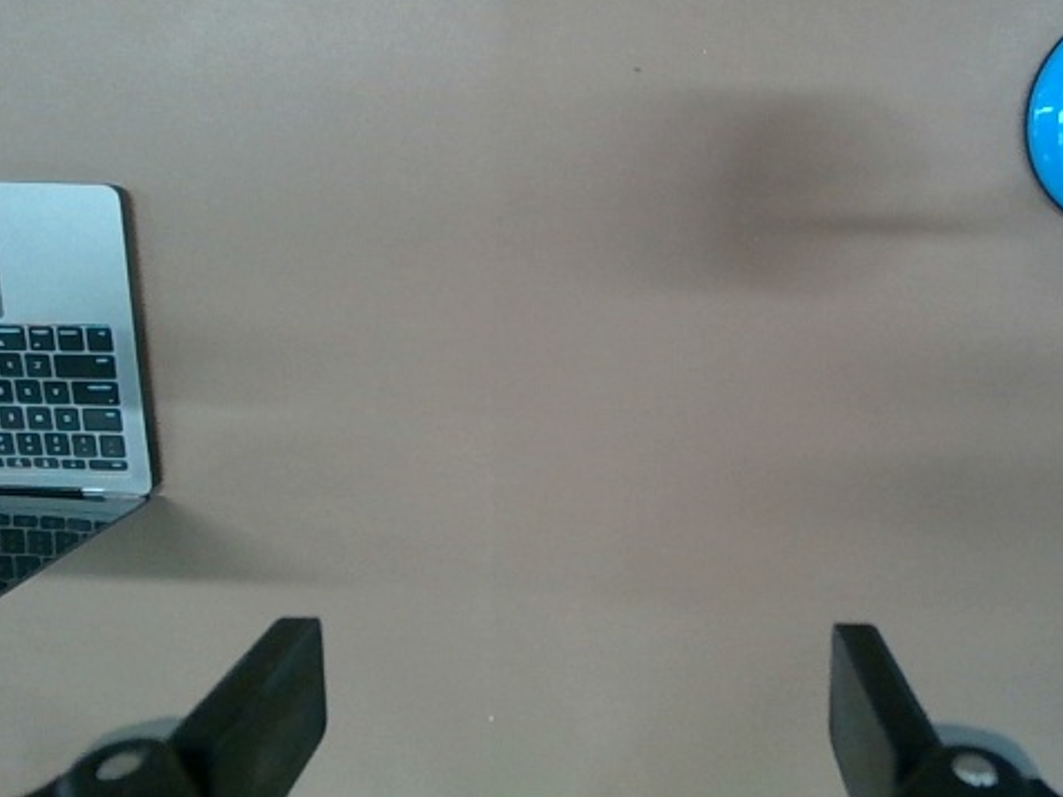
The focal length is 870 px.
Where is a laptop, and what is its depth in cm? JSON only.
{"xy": [39, 425], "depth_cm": 57.6}
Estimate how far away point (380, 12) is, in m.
0.52
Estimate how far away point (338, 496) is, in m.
0.59
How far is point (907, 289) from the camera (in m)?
0.55
